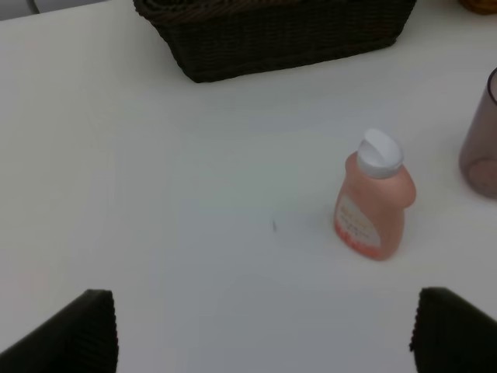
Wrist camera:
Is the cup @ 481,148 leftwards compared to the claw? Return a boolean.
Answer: false
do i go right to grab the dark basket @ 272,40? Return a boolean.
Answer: true
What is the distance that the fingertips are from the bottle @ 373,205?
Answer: 21.0 cm
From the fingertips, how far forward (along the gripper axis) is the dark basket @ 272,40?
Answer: 37.8 cm
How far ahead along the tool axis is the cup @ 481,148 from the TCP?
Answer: 24.3 cm
